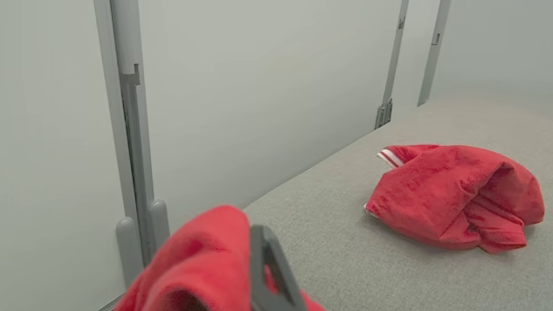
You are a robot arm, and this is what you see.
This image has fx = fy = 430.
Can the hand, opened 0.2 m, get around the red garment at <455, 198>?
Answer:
yes
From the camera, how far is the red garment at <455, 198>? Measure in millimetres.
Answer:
Depth: 443 mm.
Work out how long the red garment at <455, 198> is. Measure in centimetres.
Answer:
It comes to about 18.6 cm.
